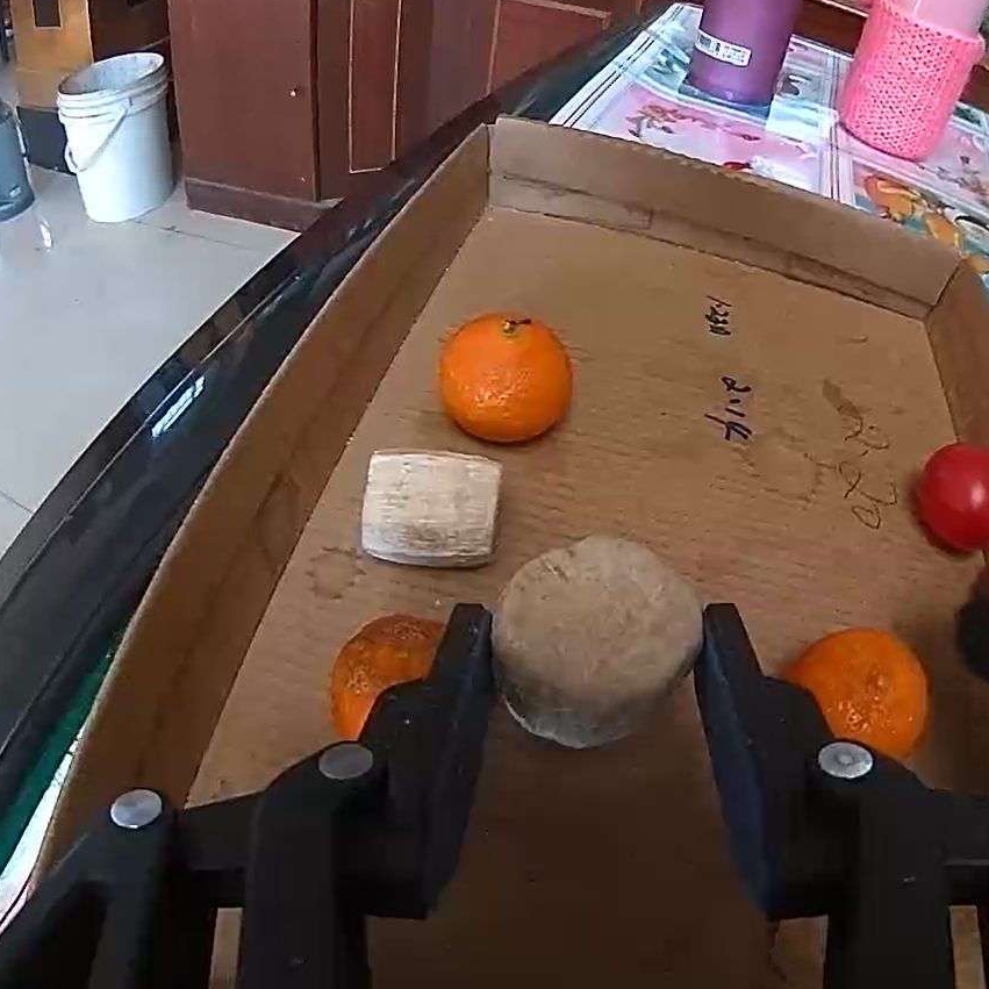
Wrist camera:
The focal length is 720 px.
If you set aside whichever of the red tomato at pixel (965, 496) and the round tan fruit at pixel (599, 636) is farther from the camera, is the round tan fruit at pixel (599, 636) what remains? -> Yes.
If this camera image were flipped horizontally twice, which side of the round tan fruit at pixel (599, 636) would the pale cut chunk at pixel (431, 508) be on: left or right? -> Left.
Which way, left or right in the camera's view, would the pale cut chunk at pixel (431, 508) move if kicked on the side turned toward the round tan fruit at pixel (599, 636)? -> Left.
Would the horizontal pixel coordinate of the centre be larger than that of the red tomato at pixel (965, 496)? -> No.
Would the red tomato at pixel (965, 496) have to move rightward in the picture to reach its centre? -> No.
